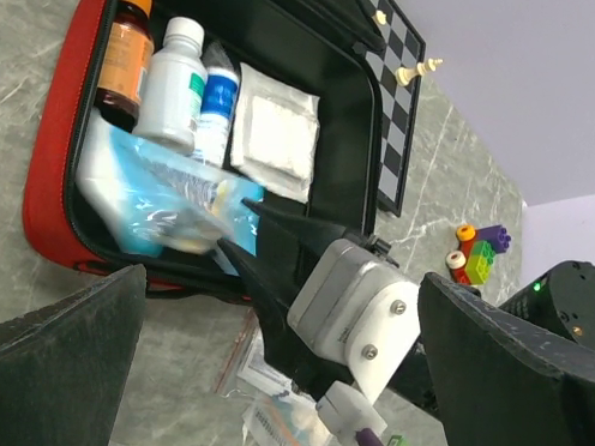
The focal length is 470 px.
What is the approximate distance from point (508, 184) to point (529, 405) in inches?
38.20

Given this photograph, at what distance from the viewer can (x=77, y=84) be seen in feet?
0.864

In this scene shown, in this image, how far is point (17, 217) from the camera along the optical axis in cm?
30.4

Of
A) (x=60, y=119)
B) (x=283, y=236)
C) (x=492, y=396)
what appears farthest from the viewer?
(x=283, y=236)

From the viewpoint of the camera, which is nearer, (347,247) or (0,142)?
(347,247)

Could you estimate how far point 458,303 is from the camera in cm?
11.3

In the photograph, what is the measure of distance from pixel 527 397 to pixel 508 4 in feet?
2.299

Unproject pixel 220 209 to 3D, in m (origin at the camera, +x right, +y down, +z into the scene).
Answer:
(-0.063, -0.011, 0.384)

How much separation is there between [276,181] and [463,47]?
0.467 m

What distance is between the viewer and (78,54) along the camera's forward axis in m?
0.280

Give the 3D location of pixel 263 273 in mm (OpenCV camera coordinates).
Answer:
(-21, 32, 296)

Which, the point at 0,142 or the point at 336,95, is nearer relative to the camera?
the point at 0,142

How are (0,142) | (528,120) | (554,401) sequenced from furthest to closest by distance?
(528,120)
(0,142)
(554,401)

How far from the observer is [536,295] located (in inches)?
8.00

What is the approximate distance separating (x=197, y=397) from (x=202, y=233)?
0.135 metres

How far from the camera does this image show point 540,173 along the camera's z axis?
0.934m

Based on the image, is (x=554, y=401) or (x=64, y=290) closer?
(x=554, y=401)

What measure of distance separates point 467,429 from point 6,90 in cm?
33.9

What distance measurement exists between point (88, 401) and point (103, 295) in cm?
2.5

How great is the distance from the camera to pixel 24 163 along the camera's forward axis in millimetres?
312

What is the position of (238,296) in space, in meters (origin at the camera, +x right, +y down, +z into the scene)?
(-0.041, 0.051, 0.324)

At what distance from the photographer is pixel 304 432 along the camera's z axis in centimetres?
44.3

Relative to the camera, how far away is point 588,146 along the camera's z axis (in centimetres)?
83.8
